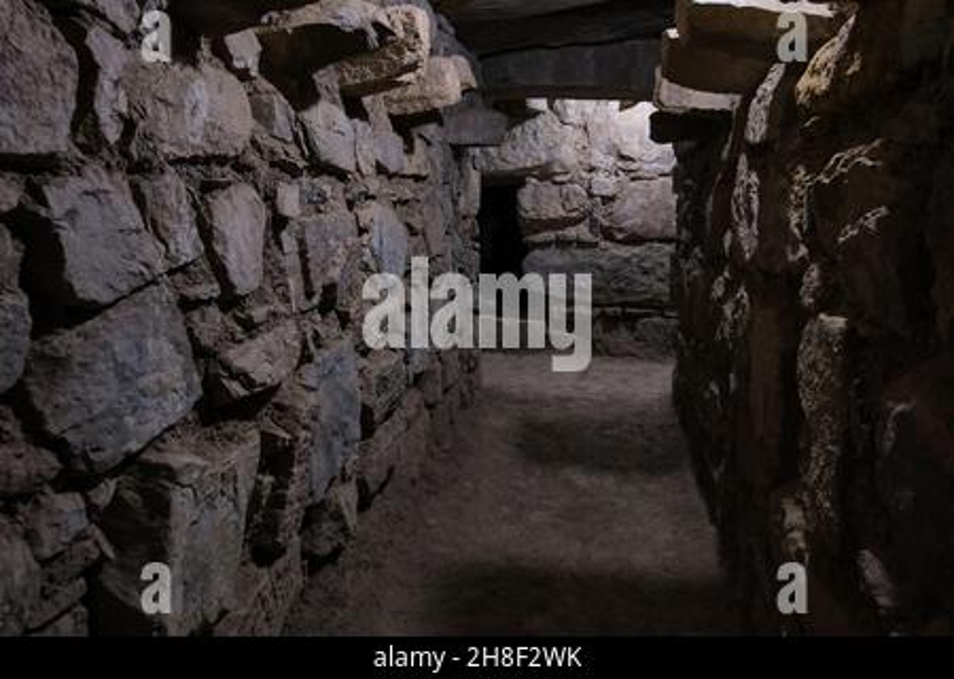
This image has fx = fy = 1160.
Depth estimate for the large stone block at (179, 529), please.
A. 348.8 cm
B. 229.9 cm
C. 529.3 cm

B

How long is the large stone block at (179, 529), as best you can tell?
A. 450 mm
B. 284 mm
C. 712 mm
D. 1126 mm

A

